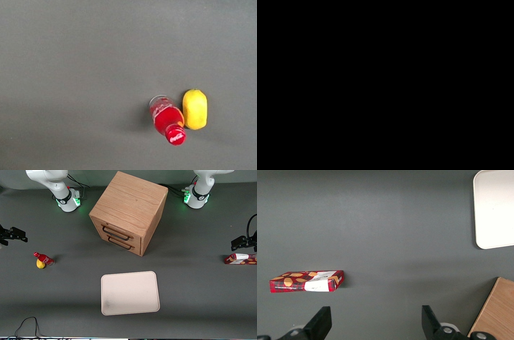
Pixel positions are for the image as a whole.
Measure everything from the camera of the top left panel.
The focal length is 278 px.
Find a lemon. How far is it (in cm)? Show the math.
Pixel: (195, 108)
Edge pixels: (195, 89), (195, 129)
Size in the image = 129 - 89 = 40 px
Actual size ~ 8.0 cm
Depth = focal length * actual size / size in the image = 278 * 8.0 / 40 = 55.6 cm
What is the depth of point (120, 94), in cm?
58.0
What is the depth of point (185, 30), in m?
0.55
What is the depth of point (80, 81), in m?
0.58
